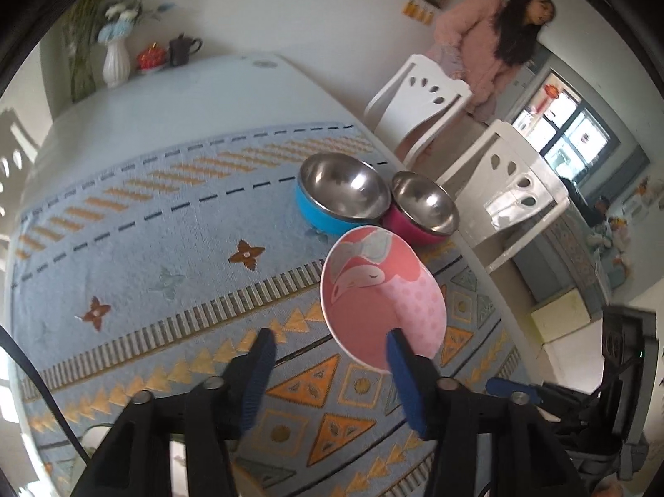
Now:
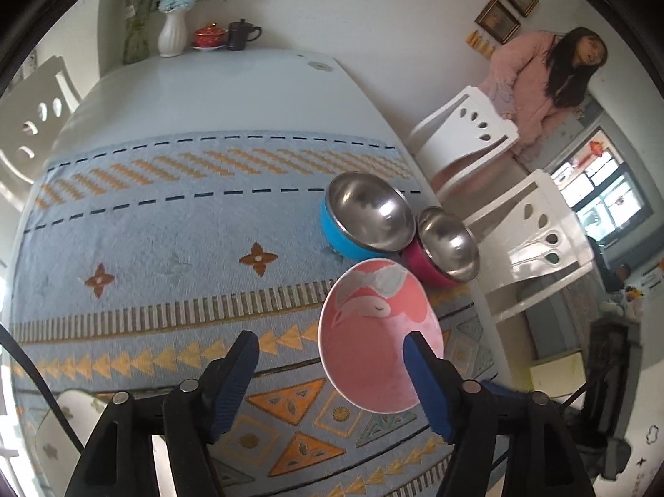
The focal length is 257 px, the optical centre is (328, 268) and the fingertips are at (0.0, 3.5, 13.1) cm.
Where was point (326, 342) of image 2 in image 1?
[331, 318]
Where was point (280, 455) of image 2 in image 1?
[314, 441]
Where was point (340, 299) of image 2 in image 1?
[334, 273]
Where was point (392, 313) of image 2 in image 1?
[386, 278]
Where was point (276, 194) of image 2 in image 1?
[249, 191]
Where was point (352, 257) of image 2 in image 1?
[336, 232]
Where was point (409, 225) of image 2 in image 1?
[383, 192]
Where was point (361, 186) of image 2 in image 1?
[330, 165]
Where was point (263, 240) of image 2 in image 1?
[247, 236]
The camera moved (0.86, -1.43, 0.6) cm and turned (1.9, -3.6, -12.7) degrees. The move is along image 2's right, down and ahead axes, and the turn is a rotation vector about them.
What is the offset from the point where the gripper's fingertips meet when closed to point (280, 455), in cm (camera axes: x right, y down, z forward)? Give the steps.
Match in image 1: (314, 441)
Lens distortion: too large to triangulate
Depth by eye ≈ 20.2 cm
Right of the camera ≈ -4.8 cm
Down from the camera ≈ 18.7 cm
Offset = (right, down, depth) - fingertips = (-4.8, 18.7, 20.2) - (0.0, 3.5, 13.1) = (-4.8, 15.2, 7.1) cm
Would closing now pinch that exact spot? no
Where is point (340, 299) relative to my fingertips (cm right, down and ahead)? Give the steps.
Match in image 1: (334, 273)
Lens distortion: small
Corrected for the turn = (334, 273) rotated by (-1.9, 3.6, 12.7) degrees = (348, 284)
Parallax in y = 284 - 299 = -15 px
Pixels from centre = 284 - 268 = 16 px
Depth = (focal length * move down - pixels from centre * move ahead) / parallax = (257 * (-1.43) - 16 * 0.6) / (-15) = (-367.51 - 9.6) / (-15) = -377.11 / (-15) = 25.1 cm
Right of the camera = (x - centre x) * depth / focal length = (340 - 328) * 25.1 / 257 = 1.2 cm
Down from the camera = (y - centre y) * depth / focal length = (299 - 268) * 25.1 / 257 = 3.0 cm
Offset = (right, down, depth) - fingertips = (1.2, 3.0, 25.1) - (0.0, 3.5, 13.1) = (1.2, -0.5, 12.0) cm
Would closing now pinch that exact spot? no
